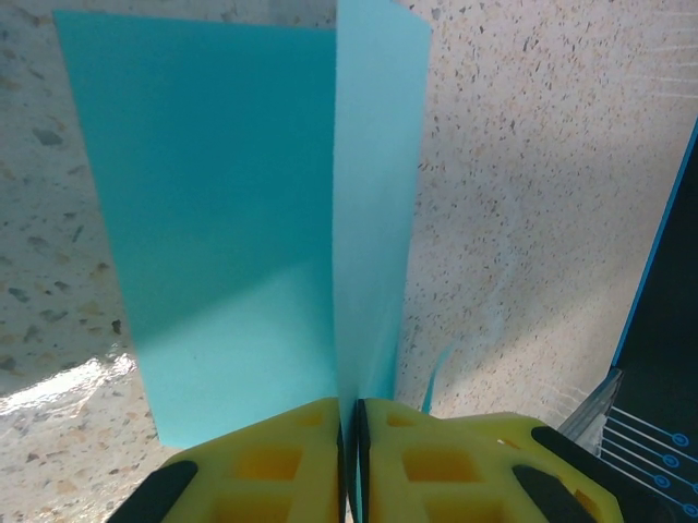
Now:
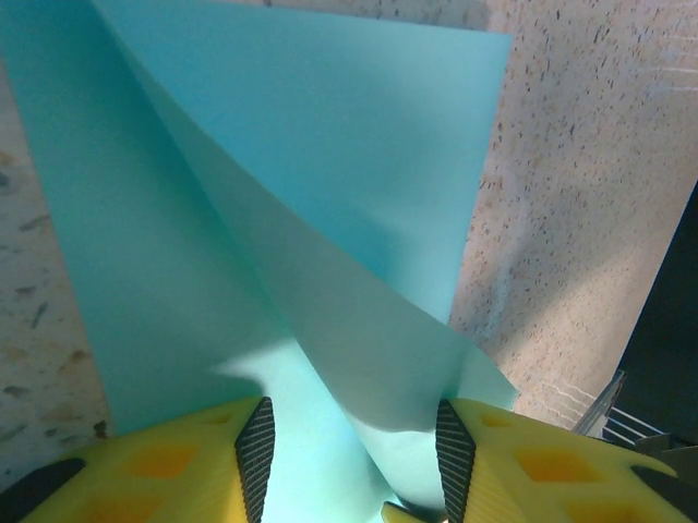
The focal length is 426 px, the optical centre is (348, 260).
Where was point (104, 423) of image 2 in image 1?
[119, 322]
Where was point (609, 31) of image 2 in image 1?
[539, 41]
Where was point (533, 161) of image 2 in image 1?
[476, 150]
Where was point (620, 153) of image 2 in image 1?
[573, 148]
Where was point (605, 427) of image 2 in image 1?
[605, 426]
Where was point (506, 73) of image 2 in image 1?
[438, 76]
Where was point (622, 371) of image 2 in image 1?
[619, 369]
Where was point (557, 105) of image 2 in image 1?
[495, 103]
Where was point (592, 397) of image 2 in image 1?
[585, 391]
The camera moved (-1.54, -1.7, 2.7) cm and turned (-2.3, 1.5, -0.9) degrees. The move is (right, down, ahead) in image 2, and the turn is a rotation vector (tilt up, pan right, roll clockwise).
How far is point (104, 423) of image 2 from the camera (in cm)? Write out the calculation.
Match in image 1: (119, 322)
Lens distortion: small
Without the rotation = (119, 322) rotated by (2.3, -1.5, 0.9) degrees = (105, 302)
Disparity in y = 302 - 423 = -121 px
Pixels from centre = 302 - 260 = 42 px
Depth = (focal length × move down - pixels from centre × move ahead) / disparity = (426 × (-1.7) - 42 × 2.7) / (-121) = (-724.2 - 113.4) / (-121) = -837.6 / (-121) = 6.9 cm
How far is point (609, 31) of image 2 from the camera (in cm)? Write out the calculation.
Match in image 1: (539, 41)
Lens distortion: small
Without the rotation = (539, 41) rotated by (2.3, -1.5, 0.9) degrees = (533, 25)
Disparity in x = 533 - 609 = -76 px
Pixels from centre = 533 - 348 = 185 px
Depth = (focal length × move right - pixels from centre × move ahead) / disparity = (426 × (-1.54) - 185 × 2.7) / (-76) = (-656.04 - 499.5) / (-76) = -1155.54 / (-76) = 15.2 cm
